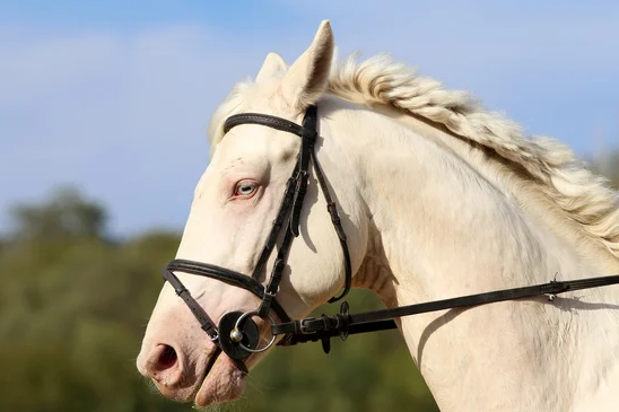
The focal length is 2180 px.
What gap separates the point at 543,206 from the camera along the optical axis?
1076 cm

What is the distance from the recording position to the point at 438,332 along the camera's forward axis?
10291 millimetres

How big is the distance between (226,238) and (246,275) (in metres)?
0.22

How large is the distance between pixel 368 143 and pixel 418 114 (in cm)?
47

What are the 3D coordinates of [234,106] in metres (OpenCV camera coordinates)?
(-0.38, -0.51, 11.16)

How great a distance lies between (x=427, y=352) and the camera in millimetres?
10385

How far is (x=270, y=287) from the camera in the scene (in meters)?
10.3

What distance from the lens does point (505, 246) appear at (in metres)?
10.3

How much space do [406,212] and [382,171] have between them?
0.24 meters

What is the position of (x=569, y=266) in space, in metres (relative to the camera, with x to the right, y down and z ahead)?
(1.24, 0.29, 10.41)

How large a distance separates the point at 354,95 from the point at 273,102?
52cm

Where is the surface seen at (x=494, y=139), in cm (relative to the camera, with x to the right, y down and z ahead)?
(91, -33, 1070)

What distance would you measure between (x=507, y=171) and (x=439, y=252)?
71cm

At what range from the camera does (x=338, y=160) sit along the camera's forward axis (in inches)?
418

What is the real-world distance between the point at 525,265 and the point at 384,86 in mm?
1344

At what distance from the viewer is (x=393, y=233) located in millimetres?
10611

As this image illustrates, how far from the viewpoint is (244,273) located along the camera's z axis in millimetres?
10287

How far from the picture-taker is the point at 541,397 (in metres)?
9.81
